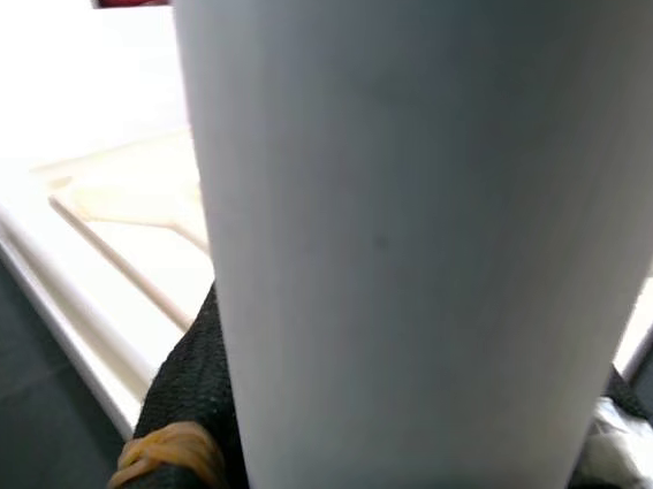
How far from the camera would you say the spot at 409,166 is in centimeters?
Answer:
4.0
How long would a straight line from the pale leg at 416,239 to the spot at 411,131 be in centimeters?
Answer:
1.0
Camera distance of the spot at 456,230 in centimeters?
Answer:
4.2
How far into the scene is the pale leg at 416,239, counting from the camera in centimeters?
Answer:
4.3
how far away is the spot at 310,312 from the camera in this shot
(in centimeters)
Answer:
5.0
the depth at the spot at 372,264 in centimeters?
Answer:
4.5
